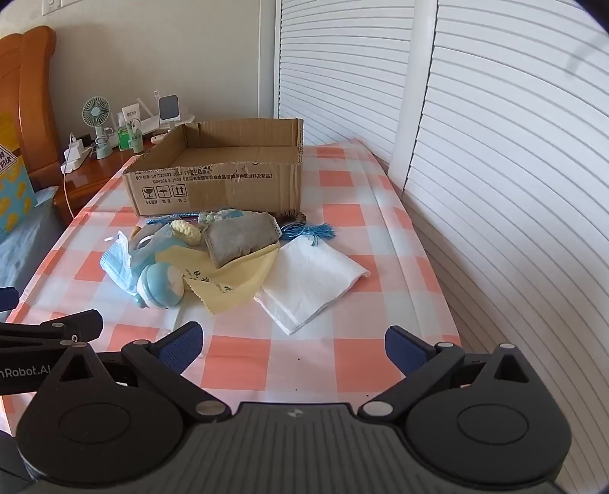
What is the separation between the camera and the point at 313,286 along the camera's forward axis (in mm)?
280

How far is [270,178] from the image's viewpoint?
0.341 m

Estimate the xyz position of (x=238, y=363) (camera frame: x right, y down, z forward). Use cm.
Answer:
(-4.9, 8.7, 22.5)

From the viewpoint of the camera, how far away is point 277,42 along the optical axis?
2.744 feet

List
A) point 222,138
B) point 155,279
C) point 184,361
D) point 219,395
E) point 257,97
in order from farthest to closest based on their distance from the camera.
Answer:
point 257,97, point 222,138, point 155,279, point 219,395, point 184,361

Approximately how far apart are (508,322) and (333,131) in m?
0.625

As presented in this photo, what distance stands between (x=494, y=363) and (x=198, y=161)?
53.1cm

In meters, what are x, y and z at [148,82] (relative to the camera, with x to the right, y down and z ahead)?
(-0.542, -0.653, 0.787)

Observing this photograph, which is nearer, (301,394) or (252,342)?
(301,394)

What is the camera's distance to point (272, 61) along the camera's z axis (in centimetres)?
90.4

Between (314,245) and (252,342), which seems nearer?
(252,342)

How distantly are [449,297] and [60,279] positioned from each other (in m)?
0.607

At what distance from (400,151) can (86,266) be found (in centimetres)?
53.0

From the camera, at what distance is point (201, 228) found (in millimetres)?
335

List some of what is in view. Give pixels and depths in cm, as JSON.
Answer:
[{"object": "blue face mask", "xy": [118, 262], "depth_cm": 28.0}, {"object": "grey pouch", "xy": [240, 237], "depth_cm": 31.6}, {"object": "open cardboard box", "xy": [217, 182], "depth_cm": 34.3}, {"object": "white folded cloth", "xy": [312, 281], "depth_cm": 28.4}, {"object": "yellow cloth", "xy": [232, 281], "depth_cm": 28.9}, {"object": "blue tassel", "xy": [316, 231], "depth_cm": 34.6}]

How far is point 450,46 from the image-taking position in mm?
274

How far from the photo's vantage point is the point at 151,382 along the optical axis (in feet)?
0.221

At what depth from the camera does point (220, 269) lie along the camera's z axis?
0.300 meters
